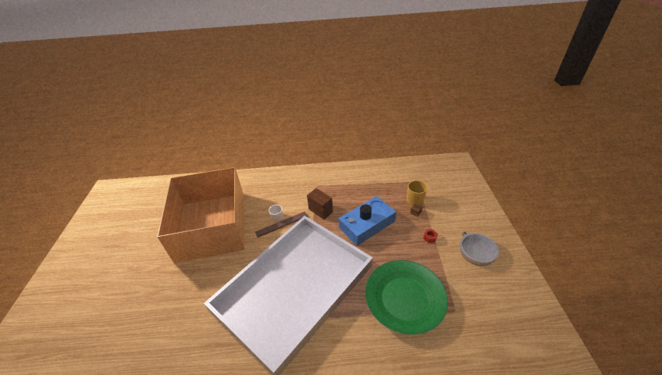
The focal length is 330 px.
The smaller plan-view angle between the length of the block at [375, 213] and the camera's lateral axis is 36 deg.
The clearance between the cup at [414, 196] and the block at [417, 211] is 0.008 m.
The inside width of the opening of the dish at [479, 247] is 0.082 m.
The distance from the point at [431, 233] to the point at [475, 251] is 0.117 m.
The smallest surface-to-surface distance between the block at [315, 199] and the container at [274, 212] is 0.076 m.
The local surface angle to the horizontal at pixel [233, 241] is 90 deg.
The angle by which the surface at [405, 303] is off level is 0 deg.
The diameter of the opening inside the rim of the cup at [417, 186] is 0.051 m.
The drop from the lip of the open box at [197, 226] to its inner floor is 0.108 m.
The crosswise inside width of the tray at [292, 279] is 0.213 m.
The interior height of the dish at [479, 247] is 0.016 m.
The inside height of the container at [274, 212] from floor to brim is 0.027 m.
